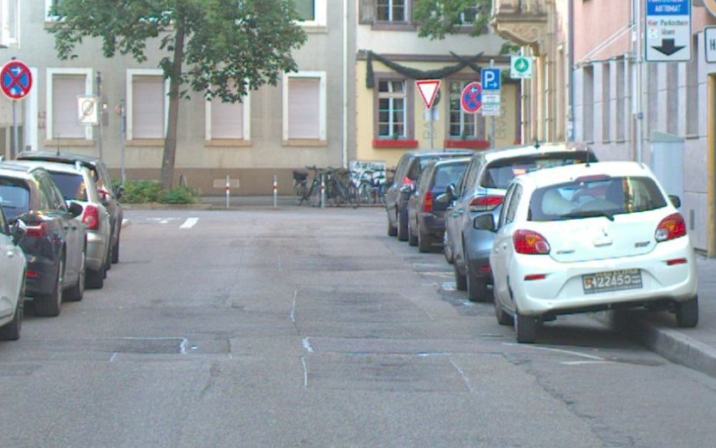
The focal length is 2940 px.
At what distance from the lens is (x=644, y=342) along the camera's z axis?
25801mm

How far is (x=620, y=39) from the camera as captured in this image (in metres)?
54.1

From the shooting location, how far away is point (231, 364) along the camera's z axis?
2140 centimetres

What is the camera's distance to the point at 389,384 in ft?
65.9

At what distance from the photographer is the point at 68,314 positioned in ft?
93.2

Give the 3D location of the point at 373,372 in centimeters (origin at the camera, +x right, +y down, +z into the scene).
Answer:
(11, 106, 2127)

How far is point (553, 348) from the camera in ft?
78.7

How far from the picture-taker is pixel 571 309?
25.3m

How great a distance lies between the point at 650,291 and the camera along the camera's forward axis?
2504cm

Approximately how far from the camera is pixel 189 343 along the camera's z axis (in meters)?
24.5
